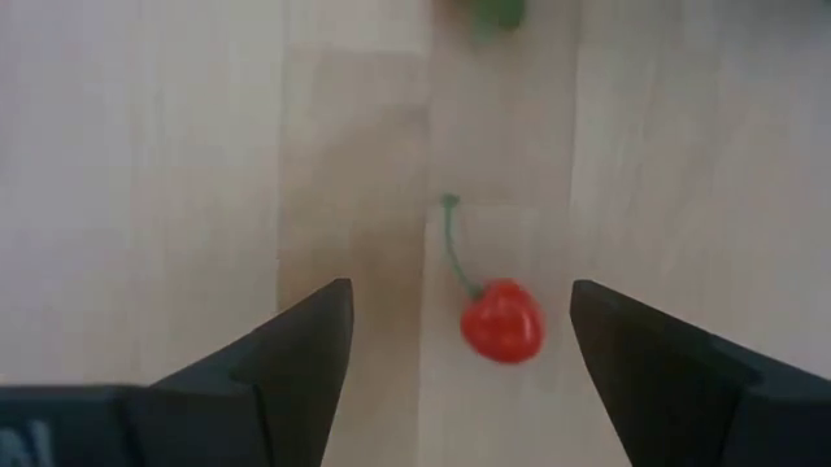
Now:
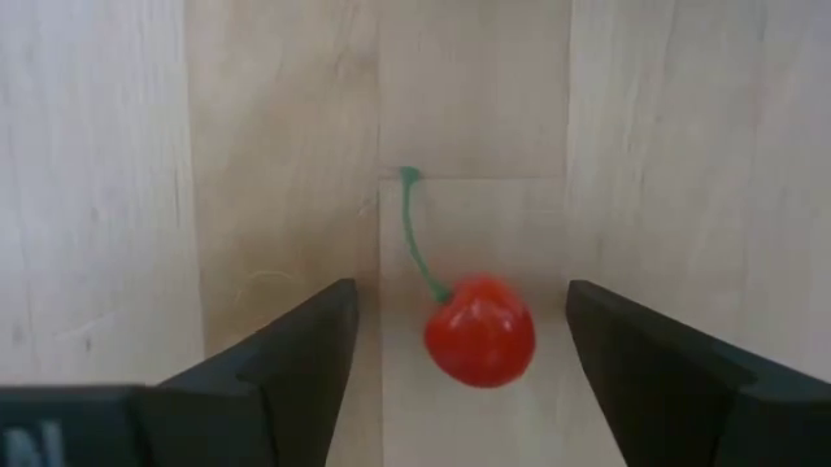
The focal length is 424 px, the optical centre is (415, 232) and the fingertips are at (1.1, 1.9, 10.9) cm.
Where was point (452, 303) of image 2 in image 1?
[483, 300]
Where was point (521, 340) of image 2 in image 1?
[535, 328]
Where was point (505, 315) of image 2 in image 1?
[524, 309]
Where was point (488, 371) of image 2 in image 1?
[509, 352]
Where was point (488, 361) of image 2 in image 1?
[510, 344]
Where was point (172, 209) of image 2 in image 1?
[262, 223]
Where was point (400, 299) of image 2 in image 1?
[440, 294]
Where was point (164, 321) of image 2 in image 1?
[247, 308]
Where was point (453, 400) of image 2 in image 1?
[480, 374]
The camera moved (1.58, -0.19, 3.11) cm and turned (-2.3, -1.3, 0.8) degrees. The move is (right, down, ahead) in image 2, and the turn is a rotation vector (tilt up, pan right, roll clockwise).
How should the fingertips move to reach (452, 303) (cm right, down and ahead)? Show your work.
Same point in image 1: (483, 300)
Lens distortion: small
With the camera's turn undone = (483, 300) rotated by (2.3, 1.3, -0.8) degrees = (493, 282)
Disparity in x = 493 - 452 = 41 px
Pixels from centre = 493 - 415 = 78 px
Depth = (focal length * move right - pixels from centre * move ahead) / disparity = (424 * 1.58 - 78 * 3.11) / 41 = (669.92 - 242.58) / 41 = 427.34 / 41 = 10.4 cm
Right of the camera = (x - centre x) * depth / focal length = (452 - 415) * 10.4 / 424 = 0.9 cm
Down from the camera = (y - centre y) * depth / focal length = (303 - 232) * 10.4 / 424 = 1.7 cm
From the fingertips = (right, down, depth) - fingertips = (0.9, 1.7, 10.4) - (1.1, 1.9, 10.9) = (-0.2, -0.2, -0.5) cm
Between the fingers? yes
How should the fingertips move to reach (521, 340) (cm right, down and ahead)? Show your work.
Same point in image 1: (535, 328)
Lens distortion: small
With the camera's turn undone = (535, 328) rotated by (2.3, 1.3, -0.8) degrees = (546, 309)
Disparity in y = 309 - 340 = -31 px
Pixels from centre = 309 - 232 = 77 px
Depth = (focal length * move down - pixels from centre * move ahead) / disparity = (424 * (-0.19) - 77 * 3.11) / (-31) = (-80.56 - 239.47) / (-31) = -320.03 / (-31) = 10.3 cm
Right of the camera = (x - centre x) * depth / focal length = (521 - 415) * 10.3 / 424 = 2.6 cm
Down from the camera = (y - centre y) * depth / focal length = (340 - 232) * 10.3 / 424 = 2.6 cm
From the fingertips = (right, down, depth) - fingertips = (2.6, 2.6, 10.3) - (1.1, 1.9, 10.9) = (1.5, 0.7, -0.6) cm
Between the fingers? yes
